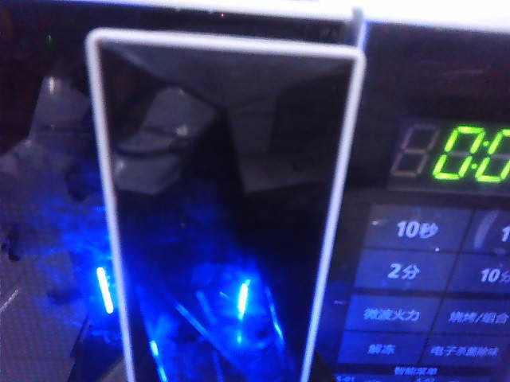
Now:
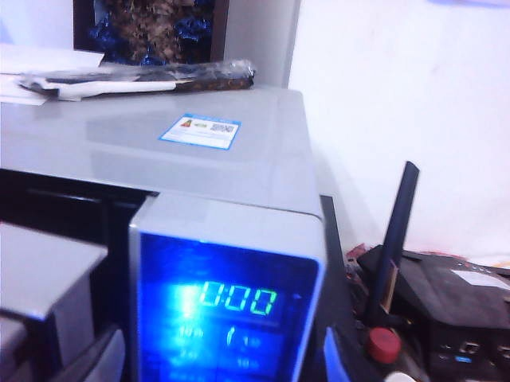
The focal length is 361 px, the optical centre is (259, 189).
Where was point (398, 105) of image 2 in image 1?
hidden
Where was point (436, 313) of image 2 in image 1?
out of view
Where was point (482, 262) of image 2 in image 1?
out of view
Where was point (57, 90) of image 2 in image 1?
out of view
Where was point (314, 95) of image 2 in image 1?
hidden
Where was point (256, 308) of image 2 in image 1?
out of view
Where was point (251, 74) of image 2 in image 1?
out of view
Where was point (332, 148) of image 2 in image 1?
hidden
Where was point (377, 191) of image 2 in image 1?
hidden
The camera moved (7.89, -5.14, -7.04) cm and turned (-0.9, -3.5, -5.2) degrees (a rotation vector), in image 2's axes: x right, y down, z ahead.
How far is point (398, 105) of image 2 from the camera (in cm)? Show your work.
In image 1: hidden, so can't triangulate
Estimated depth ≈ 53.9 cm
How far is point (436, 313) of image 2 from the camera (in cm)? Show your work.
In image 1: out of view, so can't triangulate
Estimated depth ≈ 37.6 cm
